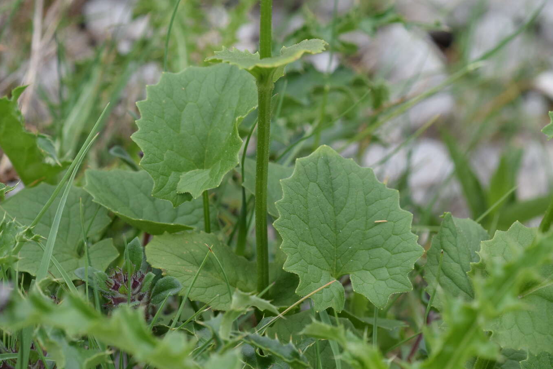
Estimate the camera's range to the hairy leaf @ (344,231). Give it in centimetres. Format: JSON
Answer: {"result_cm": 39.9}
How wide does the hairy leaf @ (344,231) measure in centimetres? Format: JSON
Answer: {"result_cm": 5.9}
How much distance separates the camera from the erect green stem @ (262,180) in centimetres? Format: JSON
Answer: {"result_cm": 38.6}
